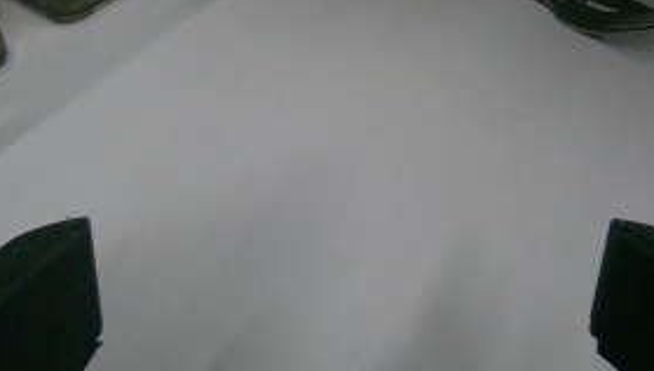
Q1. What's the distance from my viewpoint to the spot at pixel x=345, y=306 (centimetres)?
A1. Depth: 14.3 centimetres.

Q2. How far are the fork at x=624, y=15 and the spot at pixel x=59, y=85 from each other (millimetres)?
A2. Approximately 239 millimetres.

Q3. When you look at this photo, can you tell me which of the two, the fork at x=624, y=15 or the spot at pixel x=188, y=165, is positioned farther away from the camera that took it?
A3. The fork at x=624, y=15 is the farther one.

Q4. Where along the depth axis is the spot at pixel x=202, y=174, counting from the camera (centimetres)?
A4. I'd say 16.4 centimetres.

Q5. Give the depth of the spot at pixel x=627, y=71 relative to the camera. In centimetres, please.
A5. 23.2 centimetres or so.

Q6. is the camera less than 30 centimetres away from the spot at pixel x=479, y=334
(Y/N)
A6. Y

